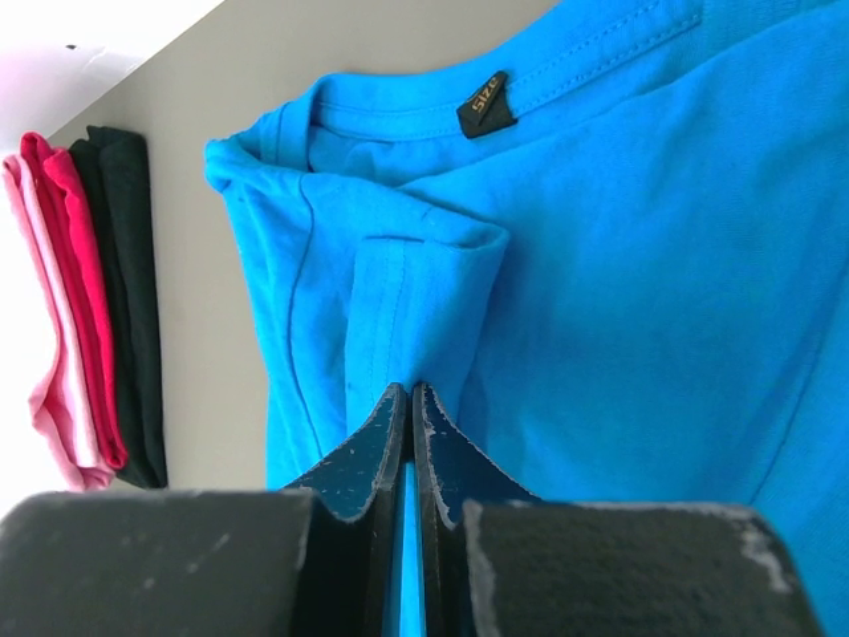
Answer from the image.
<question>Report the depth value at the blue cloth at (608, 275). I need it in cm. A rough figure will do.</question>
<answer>14 cm</answer>
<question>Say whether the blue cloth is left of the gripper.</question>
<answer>No</answer>
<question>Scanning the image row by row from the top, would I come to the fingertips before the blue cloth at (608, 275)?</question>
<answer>No</answer>
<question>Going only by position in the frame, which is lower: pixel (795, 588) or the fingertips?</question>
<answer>Pixel (795, 588)</answer>
